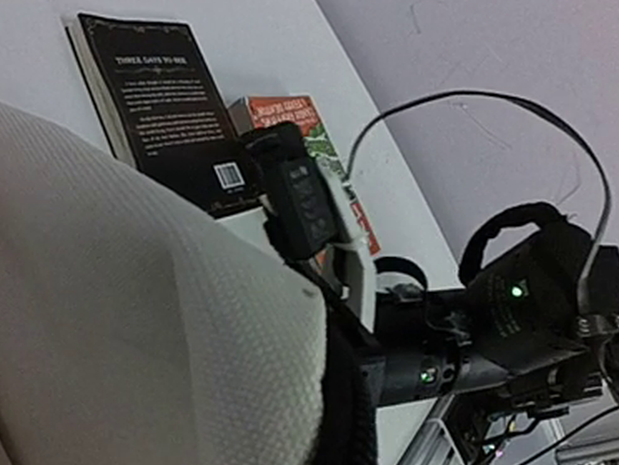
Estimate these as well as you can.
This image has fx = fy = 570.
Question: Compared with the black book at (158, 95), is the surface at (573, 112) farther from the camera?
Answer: yes

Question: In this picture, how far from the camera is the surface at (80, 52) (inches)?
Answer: 17.4 in

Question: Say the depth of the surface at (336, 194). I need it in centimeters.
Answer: 22.5 cm

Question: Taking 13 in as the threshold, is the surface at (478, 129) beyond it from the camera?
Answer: yes

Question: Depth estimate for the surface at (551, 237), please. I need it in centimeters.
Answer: 22.4 cm

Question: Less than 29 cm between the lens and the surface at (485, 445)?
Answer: no

